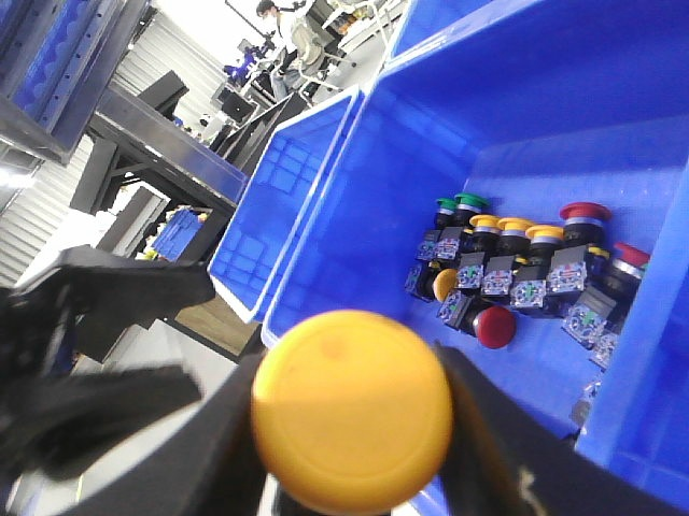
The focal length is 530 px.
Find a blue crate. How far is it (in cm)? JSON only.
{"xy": [259, 242], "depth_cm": 103.5}
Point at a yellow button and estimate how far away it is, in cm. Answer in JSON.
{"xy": [352, 402], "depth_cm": 9.7}
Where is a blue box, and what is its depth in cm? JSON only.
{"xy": [544, 104], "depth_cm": 48.7}
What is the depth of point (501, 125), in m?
0.57
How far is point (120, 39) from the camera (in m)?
0.92
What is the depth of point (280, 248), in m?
1.05
